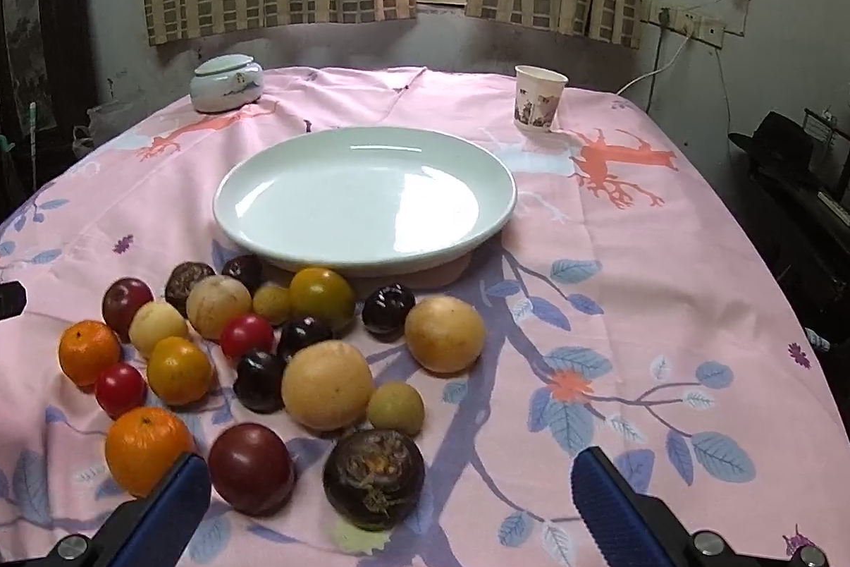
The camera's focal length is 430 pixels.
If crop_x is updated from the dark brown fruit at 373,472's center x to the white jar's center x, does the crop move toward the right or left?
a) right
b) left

b

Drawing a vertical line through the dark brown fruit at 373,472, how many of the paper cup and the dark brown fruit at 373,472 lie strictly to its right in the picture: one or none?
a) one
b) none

a

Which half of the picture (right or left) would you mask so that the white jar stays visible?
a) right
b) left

a

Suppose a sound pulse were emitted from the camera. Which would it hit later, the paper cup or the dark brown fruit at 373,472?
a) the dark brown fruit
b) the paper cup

b

